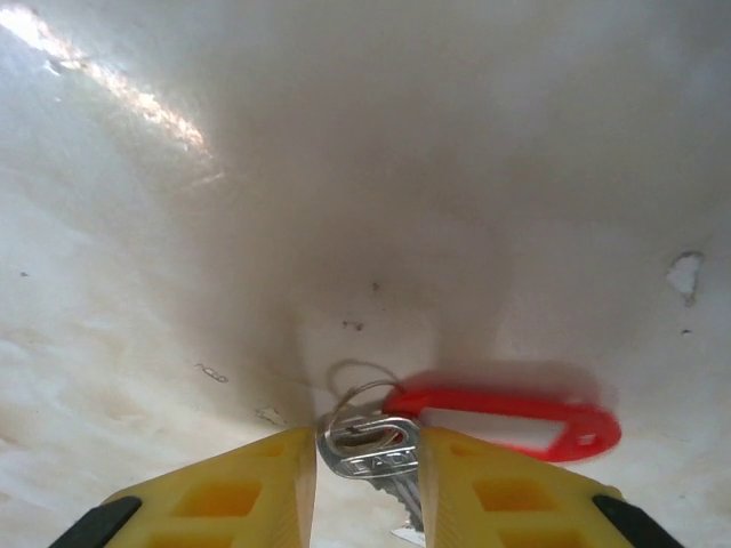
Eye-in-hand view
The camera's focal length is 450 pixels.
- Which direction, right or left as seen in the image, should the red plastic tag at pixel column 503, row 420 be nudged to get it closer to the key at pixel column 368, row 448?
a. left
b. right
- a
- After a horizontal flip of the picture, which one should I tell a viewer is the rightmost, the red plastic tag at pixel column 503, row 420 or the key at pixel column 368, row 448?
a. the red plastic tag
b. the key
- b
